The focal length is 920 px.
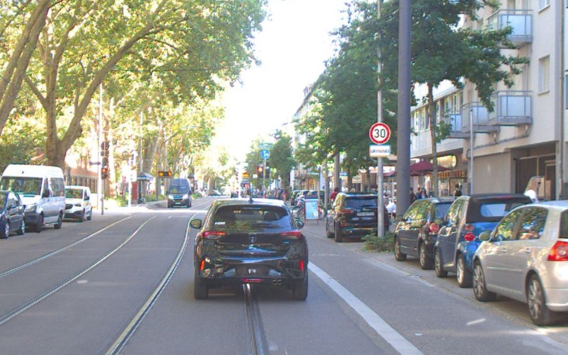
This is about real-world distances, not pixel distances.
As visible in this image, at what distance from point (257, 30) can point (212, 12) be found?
3353 mm

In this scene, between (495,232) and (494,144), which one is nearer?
(495,232)

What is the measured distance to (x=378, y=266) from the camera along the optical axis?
66.2ft

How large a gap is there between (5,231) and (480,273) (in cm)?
2116

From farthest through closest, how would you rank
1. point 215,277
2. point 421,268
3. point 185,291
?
1. point 421,268
2. point 185,291
3. point 215,277

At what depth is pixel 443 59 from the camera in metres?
26.3

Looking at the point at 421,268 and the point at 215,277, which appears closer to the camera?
the point at 215,277

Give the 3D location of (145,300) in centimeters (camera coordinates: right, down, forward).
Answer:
(-201, 170, 1328)

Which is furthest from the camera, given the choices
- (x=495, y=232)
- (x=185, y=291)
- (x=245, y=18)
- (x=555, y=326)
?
(x=245, y=18)

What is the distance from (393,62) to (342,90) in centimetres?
1861

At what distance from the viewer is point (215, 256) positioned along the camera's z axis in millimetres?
12793

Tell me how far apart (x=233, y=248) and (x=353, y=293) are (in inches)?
105

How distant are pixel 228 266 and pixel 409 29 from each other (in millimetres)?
13158

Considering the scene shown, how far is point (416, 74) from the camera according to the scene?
25.6 meters

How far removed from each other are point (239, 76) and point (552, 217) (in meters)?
44.2

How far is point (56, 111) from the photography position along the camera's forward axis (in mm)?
61556

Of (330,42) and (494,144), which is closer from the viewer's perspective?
(494,144)

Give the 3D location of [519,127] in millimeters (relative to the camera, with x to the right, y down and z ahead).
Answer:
(8877, -1790, 34895)

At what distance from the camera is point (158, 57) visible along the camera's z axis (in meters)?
57.7

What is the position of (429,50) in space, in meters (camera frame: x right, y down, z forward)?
(4.28, -3.56, 27.26)

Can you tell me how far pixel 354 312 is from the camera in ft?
40.2

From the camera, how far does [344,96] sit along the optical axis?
46093 mm

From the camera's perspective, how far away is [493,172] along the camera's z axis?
3936cm
